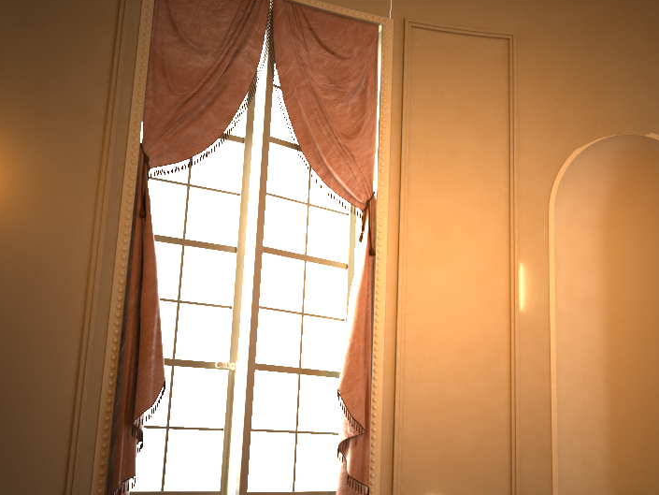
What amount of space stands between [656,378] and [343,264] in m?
2.01

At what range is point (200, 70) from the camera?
4349 mm

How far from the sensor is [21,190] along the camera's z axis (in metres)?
3.72

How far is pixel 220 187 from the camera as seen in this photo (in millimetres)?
4554

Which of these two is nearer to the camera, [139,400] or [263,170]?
[139,400]

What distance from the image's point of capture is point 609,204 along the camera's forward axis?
512 cm

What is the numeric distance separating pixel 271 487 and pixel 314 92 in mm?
2144

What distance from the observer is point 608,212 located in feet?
16.8

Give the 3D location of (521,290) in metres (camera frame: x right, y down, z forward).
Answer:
(1.09, 0.24, 4.63)

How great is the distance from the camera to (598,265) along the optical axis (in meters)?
5.06

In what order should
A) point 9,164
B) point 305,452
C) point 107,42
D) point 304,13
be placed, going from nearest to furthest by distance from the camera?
point 9,164
point 107,42
point 305,452
point 304,13

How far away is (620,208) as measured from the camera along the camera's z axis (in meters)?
5.12

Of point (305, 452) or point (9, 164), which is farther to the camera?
point (305, 452)

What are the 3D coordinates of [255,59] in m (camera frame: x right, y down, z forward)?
(-0.39, -1.01, 4.58)

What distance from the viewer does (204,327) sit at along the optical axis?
4.36 m

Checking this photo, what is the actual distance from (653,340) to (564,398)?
702 mm

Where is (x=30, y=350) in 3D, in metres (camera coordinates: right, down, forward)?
(-1.25, 0.43, 3.64)

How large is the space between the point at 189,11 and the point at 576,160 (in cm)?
235

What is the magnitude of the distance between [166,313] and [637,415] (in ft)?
9.17

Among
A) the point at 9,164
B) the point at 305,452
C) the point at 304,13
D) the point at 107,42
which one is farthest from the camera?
the point at 304,13

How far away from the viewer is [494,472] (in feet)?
14.4

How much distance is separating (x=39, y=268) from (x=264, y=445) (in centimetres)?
140
